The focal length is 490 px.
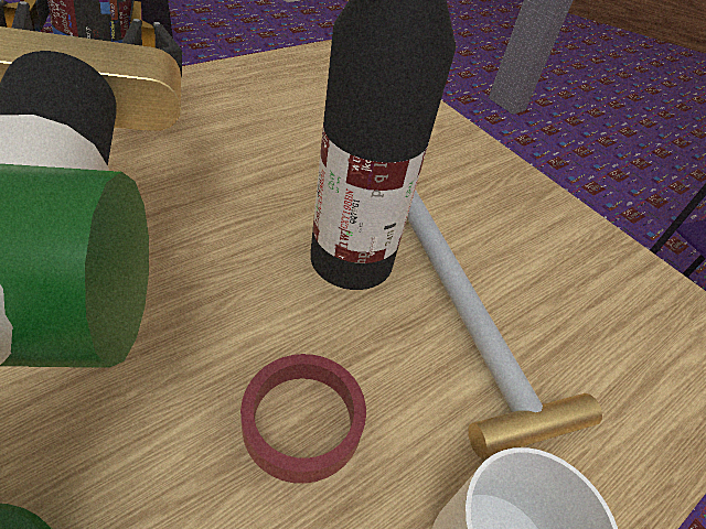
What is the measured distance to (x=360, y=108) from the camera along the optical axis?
34.7 centimetres

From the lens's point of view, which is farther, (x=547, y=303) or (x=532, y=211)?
(x=532, y=211)

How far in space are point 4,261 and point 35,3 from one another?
0.30 m

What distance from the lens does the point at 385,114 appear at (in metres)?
0.34

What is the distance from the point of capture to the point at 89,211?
0.617 feet

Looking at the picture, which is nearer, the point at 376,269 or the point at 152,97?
the point at 152,97

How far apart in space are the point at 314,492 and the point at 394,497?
0.192ft

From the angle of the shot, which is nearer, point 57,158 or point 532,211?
point 57,158

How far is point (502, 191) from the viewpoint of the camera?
0.63m

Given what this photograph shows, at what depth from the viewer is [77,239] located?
183 mm

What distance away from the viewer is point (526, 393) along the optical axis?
1.331 ft

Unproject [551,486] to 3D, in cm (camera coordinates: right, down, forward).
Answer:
(13.1, 14.7, 32.5)

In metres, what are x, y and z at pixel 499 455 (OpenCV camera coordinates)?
(0.090, 0.118, 0.304)

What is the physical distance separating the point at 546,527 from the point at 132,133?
598 millimetres

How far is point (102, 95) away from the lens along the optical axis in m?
0.30

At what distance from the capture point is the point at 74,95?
0.895 ft

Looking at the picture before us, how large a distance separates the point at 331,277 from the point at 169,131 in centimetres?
31.1

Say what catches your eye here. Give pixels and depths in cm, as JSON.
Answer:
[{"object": "hammer", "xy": [499, 359], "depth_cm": 42.7}]
